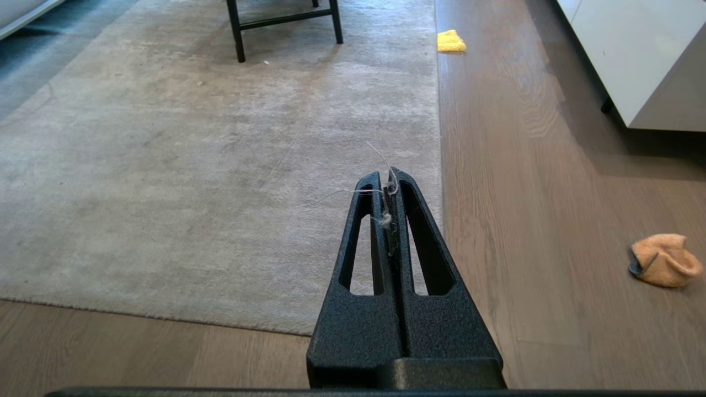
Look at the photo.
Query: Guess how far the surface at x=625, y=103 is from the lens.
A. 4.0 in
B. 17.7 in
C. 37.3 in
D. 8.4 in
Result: C
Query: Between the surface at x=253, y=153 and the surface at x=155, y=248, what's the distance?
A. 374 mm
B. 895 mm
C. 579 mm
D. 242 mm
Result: A
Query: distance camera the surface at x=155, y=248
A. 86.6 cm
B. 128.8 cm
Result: A
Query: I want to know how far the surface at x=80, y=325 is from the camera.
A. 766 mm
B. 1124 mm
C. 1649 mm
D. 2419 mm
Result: A
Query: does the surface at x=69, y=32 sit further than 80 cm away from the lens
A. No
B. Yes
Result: B
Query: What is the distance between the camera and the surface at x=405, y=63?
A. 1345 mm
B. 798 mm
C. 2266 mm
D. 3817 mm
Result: A
